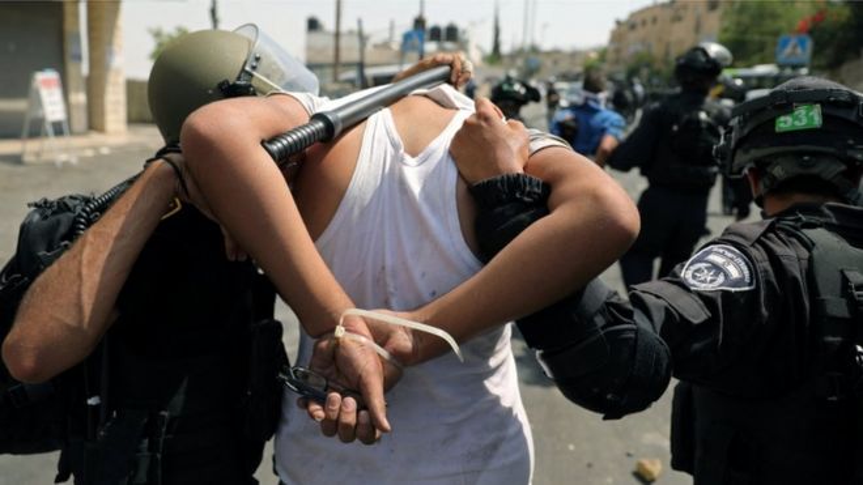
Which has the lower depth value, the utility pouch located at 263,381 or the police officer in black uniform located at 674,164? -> It's the utility pouch.
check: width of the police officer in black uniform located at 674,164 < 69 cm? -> yes
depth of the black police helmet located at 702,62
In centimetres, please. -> The black police helmet located at 702,62 sits about 446.6 cm away.
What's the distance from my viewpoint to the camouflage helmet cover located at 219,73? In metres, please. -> It's about 2.114 m away.
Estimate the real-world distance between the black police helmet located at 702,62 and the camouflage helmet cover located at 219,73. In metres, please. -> About 2.919 m apart.
